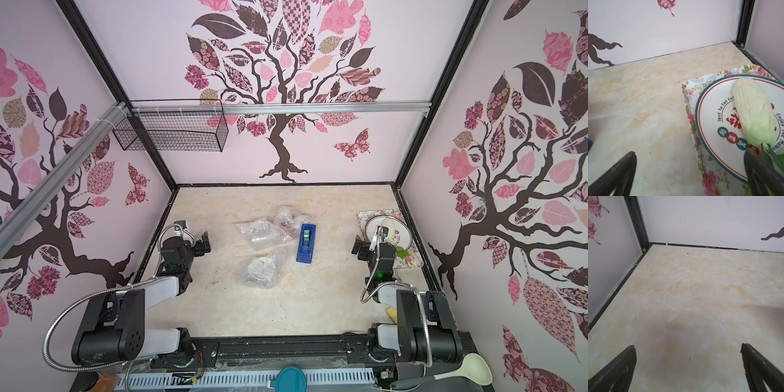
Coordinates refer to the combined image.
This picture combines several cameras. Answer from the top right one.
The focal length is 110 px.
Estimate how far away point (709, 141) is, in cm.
18.3
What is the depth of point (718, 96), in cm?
24.7
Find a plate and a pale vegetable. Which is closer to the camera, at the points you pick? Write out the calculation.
Plate: pixel (707, 96), depth ≈ 24.3 cm
Pale vegetable: pixel (754, 115), depth ≈ 17.3 cm
Depths: 17.3 < 24.3
Closer: pale vegetable
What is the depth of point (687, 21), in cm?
41.9
